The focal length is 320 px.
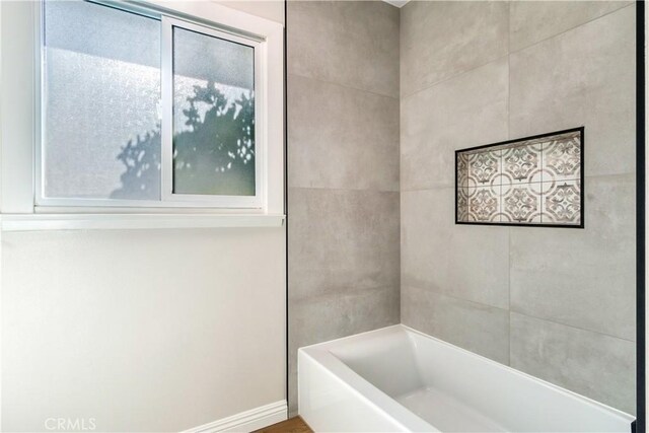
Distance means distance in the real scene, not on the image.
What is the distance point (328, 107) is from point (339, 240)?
0.85 metres

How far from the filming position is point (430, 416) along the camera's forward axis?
187cm

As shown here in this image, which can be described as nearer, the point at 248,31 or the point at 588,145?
the point at 588,145

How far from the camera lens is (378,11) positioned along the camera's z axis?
2268 millimetres

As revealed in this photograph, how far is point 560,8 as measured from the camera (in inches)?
59.6

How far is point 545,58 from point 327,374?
1.92m

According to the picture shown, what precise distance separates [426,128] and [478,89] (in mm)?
391

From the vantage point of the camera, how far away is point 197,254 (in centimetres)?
167

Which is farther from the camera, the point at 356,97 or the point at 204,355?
the point at 356,97

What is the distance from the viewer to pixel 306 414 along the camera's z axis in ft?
6.18

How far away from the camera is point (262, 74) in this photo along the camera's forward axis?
6.13 feet

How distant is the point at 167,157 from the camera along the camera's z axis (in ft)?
5.35

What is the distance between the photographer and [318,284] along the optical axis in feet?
6.68

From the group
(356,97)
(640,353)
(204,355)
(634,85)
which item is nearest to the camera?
(640,353)

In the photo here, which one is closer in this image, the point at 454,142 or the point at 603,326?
the point at 603,326

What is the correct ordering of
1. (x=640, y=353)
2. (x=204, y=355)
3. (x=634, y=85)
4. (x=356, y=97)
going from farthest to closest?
(x=356, y=97) → (x=204, y=355) → (x=634, y=85) → (x=640, y=353)

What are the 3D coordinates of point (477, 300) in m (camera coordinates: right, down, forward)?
(0.89, 0.49, 1.88)

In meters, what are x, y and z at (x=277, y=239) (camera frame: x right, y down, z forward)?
(-0.28, 0.14, 1.89)

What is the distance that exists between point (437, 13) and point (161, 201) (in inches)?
79.8

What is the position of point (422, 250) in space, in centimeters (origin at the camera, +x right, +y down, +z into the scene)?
(67, 24, 221)

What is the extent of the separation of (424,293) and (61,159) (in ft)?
7.04

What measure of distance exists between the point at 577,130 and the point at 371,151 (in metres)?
1.13

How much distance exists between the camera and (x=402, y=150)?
7.68ft
